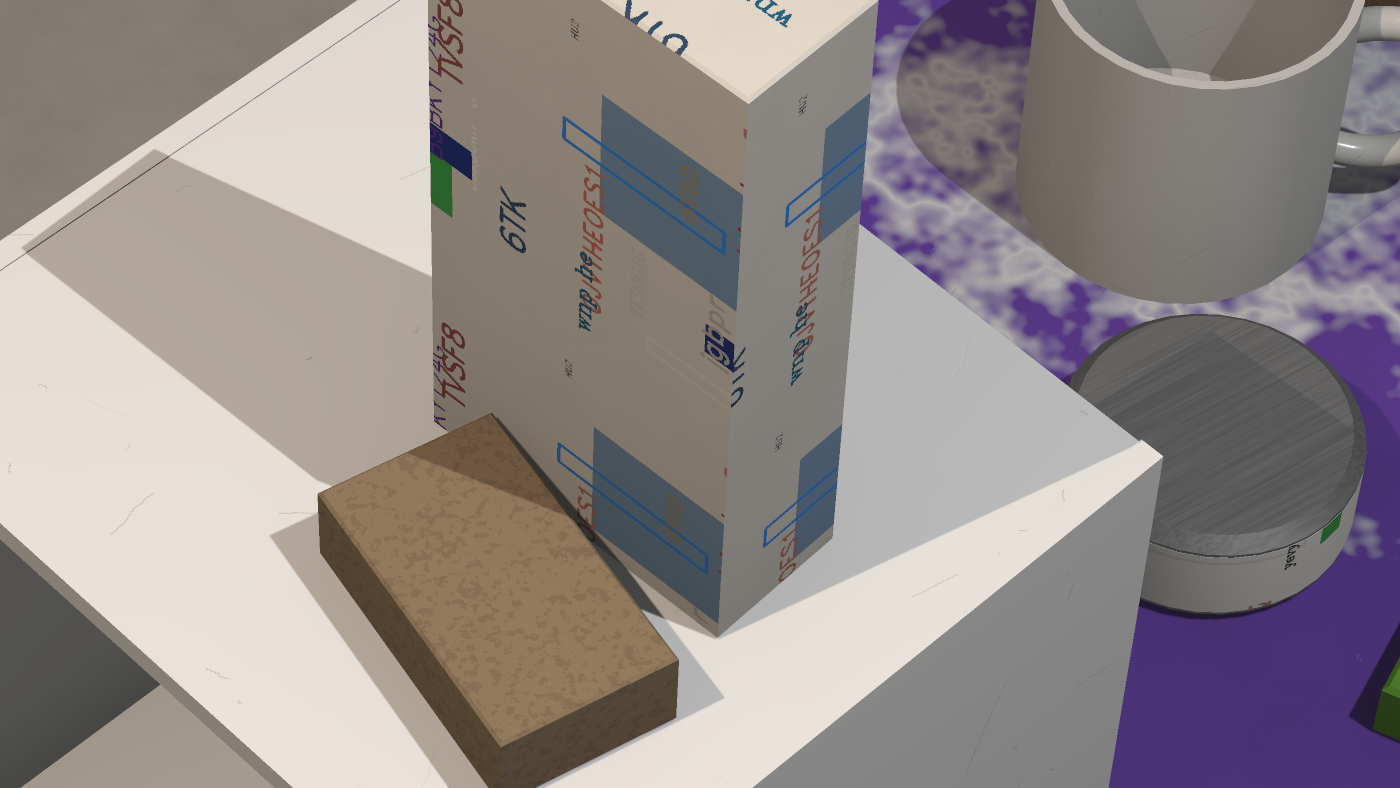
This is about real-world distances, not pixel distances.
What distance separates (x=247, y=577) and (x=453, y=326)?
7.3 centimetres

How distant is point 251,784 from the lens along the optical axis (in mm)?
1364

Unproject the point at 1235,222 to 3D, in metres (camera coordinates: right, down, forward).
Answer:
(0.152, -0.049, 1.461)

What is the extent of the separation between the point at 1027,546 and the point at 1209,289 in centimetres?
33.1

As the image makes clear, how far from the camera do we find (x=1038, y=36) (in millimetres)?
1455

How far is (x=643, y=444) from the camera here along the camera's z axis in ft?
3.671

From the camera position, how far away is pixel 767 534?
113.6 cm

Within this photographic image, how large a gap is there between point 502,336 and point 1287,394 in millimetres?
353

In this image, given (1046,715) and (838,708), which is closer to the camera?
(838,708)

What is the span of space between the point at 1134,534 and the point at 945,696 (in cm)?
6.4

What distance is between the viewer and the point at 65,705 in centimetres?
135.2

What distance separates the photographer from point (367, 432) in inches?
46.52

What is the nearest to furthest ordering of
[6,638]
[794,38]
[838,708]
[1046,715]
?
[794,38] < [838,708] < [1046,715] < [6,638]

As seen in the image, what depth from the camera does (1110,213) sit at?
4.805 ft

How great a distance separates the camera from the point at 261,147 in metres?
1.235

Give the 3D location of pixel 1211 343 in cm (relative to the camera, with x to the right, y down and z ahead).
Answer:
(14.3, -1.4, 143.2)

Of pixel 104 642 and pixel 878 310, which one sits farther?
pixel 104 642

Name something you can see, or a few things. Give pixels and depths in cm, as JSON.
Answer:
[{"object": "box", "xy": [497, 606], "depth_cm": 112.3}]
